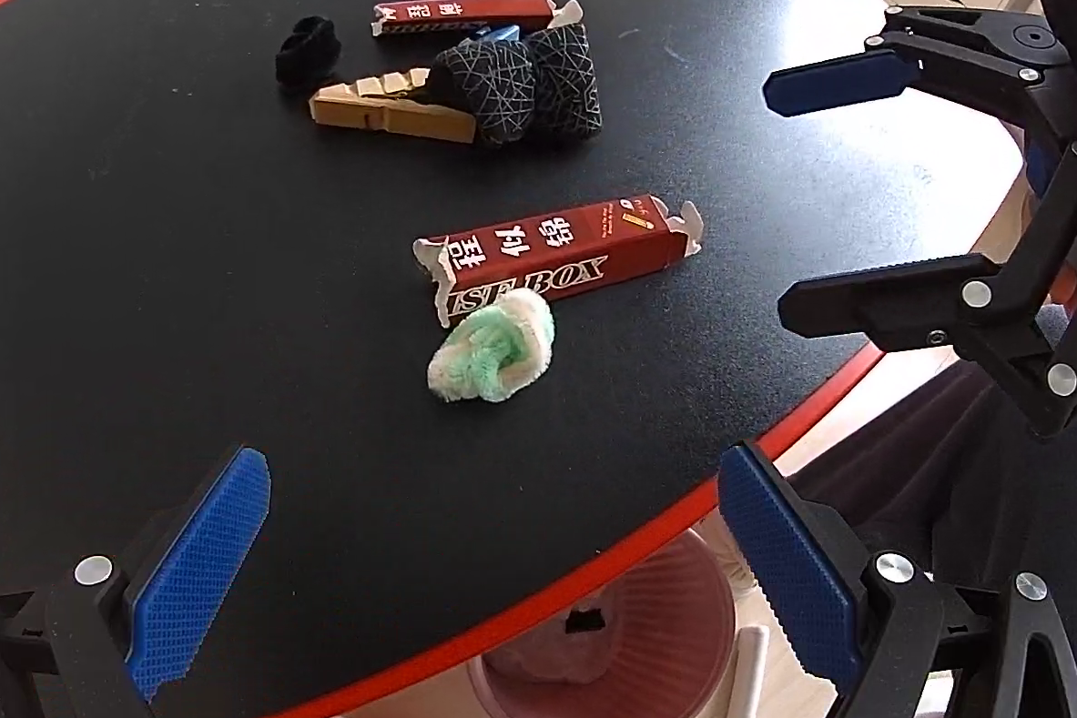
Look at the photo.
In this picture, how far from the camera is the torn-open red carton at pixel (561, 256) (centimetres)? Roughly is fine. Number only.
16

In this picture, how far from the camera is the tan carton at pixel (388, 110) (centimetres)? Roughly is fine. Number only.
19

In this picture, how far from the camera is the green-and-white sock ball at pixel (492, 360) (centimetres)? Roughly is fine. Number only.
14

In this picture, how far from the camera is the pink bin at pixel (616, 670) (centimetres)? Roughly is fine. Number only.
47

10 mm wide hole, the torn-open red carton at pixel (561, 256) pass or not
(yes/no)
no

